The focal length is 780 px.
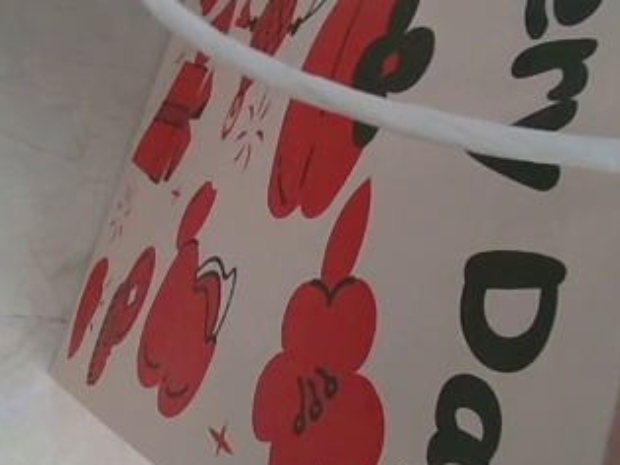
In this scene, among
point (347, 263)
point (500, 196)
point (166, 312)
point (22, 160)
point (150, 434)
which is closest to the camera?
point (500, 196)

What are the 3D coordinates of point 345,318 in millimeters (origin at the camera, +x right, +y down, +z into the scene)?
(5, 13, 123)

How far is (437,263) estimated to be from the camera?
0.11 meters

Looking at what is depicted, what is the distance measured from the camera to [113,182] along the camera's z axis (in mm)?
322

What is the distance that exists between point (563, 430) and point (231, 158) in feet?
0.42

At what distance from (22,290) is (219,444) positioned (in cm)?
18.8

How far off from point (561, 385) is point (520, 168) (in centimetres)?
2.8

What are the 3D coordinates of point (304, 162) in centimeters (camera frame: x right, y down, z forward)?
(-0.1, -1.4, 15.6)

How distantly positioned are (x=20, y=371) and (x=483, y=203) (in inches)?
9.72

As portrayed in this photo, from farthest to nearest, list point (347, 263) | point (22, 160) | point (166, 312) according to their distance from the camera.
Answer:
point (22, 160)
point (166, 312)
point (347, 263)

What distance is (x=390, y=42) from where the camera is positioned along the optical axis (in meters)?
0.14

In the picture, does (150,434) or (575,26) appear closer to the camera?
(575,26)

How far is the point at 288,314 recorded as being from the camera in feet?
0.46

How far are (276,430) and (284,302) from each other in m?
0.02

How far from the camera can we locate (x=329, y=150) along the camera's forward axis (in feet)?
0.48

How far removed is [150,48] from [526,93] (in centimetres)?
25.6

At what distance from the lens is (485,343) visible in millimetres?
97

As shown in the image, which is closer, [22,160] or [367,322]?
[367,322]

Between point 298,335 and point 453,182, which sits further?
point 298,335

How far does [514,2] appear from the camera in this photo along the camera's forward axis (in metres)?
0.12

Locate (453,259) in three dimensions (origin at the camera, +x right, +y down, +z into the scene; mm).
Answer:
(19, 4, 106)

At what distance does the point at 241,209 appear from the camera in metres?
0.18

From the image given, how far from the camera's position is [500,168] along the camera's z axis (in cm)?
10.4
